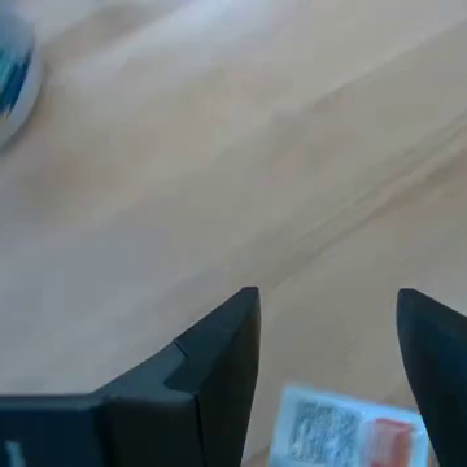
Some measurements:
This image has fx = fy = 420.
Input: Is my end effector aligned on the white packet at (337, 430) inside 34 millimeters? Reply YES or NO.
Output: NO
